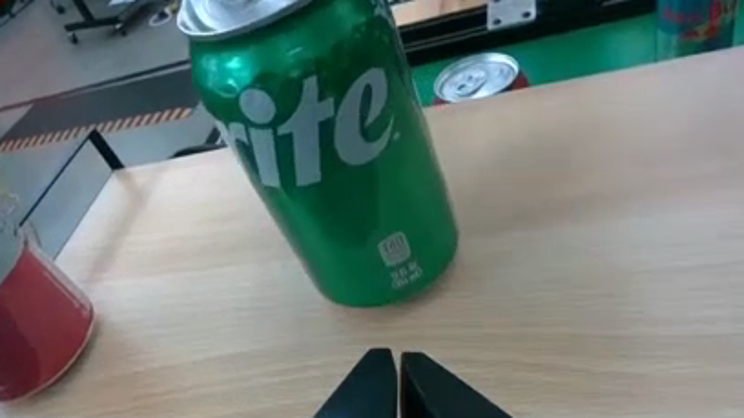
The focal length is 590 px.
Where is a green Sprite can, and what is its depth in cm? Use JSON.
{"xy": [287, 20], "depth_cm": 16.2}
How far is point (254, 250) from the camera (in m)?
0.29
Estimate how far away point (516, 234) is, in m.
0.24
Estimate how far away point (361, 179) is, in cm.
19.2
